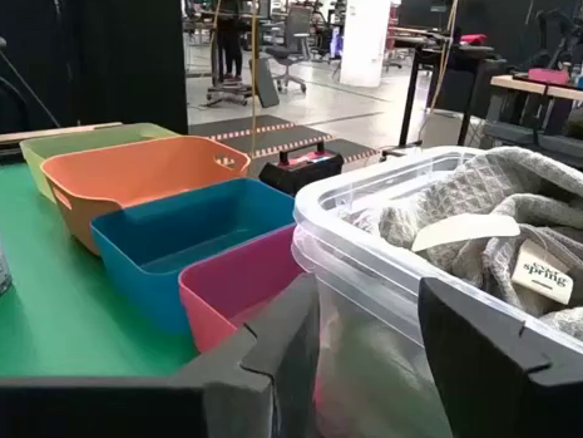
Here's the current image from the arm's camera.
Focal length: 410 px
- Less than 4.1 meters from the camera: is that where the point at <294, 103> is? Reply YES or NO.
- NO
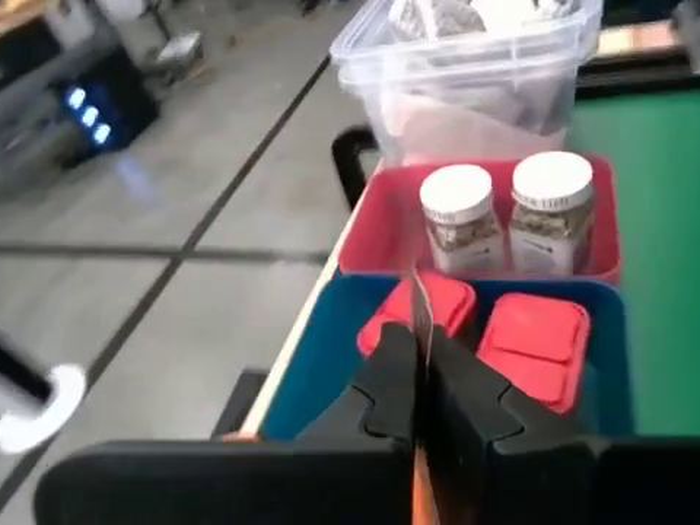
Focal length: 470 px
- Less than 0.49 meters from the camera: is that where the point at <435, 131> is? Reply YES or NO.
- YES
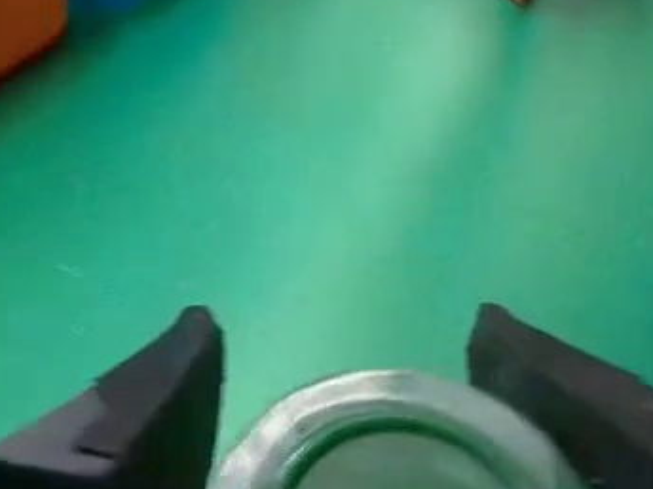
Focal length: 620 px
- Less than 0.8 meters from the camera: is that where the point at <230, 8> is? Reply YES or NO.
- YES
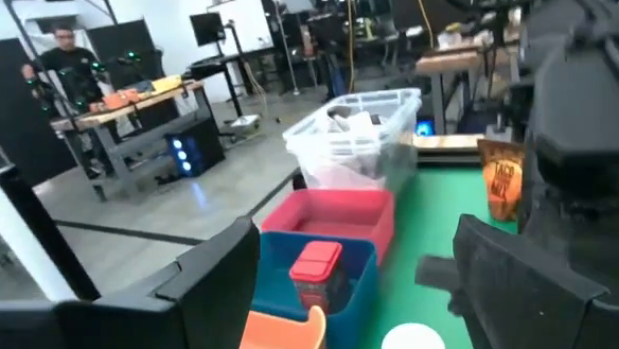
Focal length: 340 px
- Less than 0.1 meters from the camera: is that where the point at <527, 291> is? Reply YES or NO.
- YES
